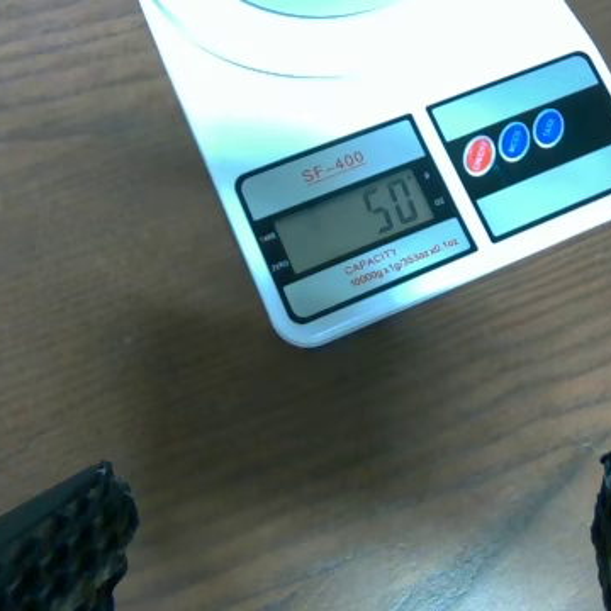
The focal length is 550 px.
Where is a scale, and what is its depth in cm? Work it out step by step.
Position in the image: (532, 170)
Edge pixels: (212, 181), (580, 28)
Size in pixels = √((580 − 212)² + (181 − 28)²) = 399 px
True size ≈ 15.2 cm
Distance from the camera = focal length × true size ÷ size in pixels = 550 × 15.2 ÷ 399 = 21.0 cm
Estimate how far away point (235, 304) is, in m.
0.196
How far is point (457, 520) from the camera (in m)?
0.178
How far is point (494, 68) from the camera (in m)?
0.205
